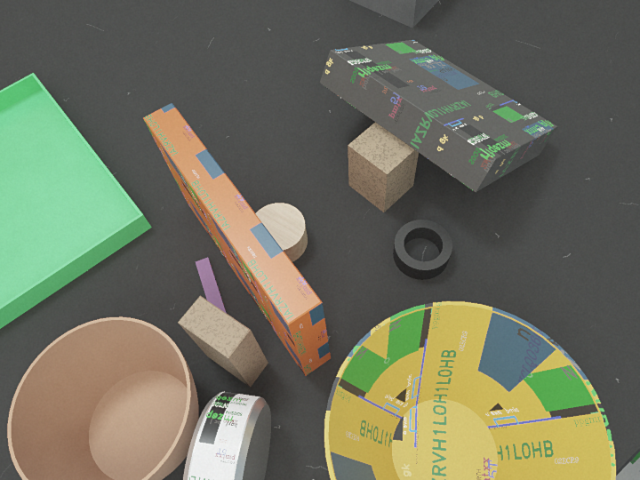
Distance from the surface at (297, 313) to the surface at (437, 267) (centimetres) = 16.2 cm
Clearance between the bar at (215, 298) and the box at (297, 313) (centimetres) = 1.2 cm
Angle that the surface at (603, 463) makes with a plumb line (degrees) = 25°
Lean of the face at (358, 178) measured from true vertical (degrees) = 0°
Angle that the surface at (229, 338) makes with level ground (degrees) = 0°
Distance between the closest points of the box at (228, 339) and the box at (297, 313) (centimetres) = 1.8 cm
